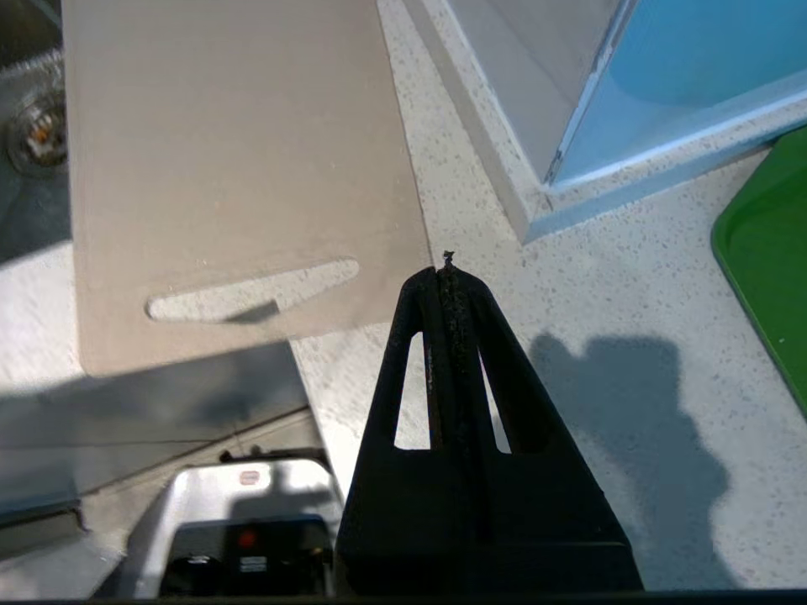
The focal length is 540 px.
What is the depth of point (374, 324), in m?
0.36
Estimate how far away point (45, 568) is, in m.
1.07
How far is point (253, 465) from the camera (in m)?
0.97
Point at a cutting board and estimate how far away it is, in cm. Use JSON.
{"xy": [229, 150], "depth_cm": 40.0}
